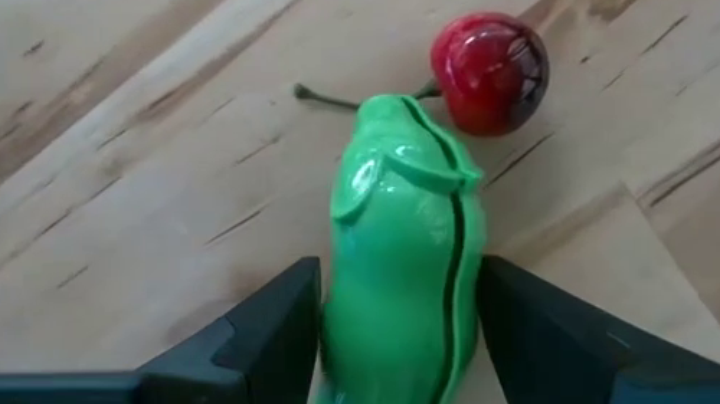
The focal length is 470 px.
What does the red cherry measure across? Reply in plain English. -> I'd say 22 mm.
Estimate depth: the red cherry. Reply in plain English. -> Close to 89 mm.
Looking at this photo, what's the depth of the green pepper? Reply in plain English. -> Around 85 mm.
